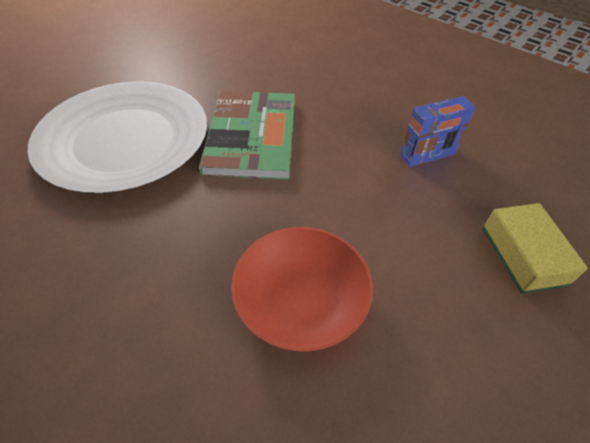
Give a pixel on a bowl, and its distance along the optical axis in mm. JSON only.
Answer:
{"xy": [301, 289], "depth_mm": 451}

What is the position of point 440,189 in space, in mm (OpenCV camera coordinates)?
(199, -44, 556)

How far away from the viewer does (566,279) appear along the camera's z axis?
446 millimetres

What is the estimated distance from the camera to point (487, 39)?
0.82 m

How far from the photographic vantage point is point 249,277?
0.44m

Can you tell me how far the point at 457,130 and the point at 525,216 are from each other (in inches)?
6.00

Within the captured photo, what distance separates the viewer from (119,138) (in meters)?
0.60

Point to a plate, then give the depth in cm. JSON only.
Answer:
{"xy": [117, 137], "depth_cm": 60.6}

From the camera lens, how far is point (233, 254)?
483 mm

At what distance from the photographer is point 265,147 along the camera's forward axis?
57.9 centimetres

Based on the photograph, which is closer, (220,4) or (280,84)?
(280,84)

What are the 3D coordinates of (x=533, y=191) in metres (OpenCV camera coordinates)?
(0.327, -0.041, 0.557)

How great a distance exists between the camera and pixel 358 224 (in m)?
0.52

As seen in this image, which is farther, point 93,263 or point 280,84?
point 280,84

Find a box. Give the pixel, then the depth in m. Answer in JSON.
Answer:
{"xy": [436, 130], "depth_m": 0.544}

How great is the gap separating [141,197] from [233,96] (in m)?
0.23

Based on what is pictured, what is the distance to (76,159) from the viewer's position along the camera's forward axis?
1.886 ft

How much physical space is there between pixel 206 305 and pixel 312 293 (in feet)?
0.38

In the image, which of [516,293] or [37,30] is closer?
[516,293]

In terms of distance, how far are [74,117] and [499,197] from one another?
2.071 feet

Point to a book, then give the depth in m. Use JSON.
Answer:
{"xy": [250, 136], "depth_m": 0.594}
